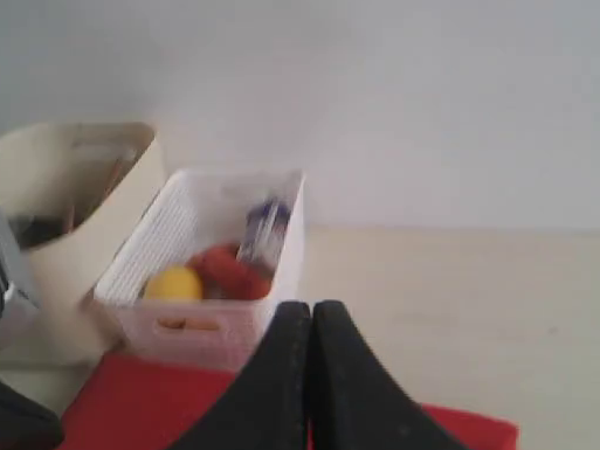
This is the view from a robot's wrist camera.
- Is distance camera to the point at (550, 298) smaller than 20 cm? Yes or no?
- no
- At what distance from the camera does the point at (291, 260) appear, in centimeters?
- The camera is 54.7 cm from the point at (291, 260).
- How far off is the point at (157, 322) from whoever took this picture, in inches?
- 18.5 in from the camera.
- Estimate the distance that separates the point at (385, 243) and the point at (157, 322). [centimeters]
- Straight line: 25.8 cm.
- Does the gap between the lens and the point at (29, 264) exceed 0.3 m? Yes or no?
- yes
